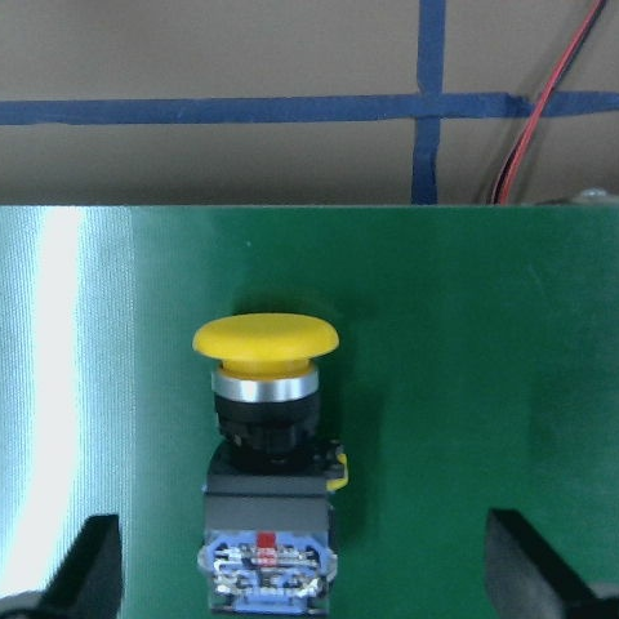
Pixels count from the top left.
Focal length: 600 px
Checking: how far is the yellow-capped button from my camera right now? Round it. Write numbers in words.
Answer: Six inches
